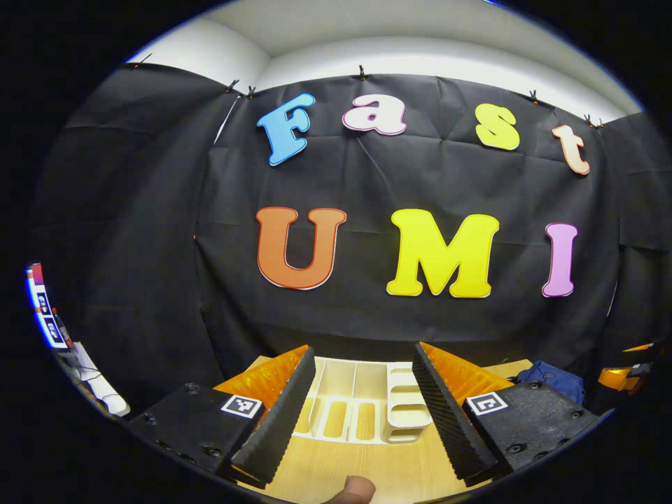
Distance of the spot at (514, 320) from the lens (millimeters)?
512 mm
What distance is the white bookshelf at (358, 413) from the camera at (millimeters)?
421 mm
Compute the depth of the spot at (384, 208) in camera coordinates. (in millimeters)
617 mm
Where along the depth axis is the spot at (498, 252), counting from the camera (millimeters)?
539 mm
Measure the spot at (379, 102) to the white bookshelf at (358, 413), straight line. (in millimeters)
1105 mm
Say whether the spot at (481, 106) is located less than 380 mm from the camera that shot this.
no
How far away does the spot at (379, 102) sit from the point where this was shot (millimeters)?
613 mm
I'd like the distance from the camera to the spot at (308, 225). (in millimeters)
665 mm
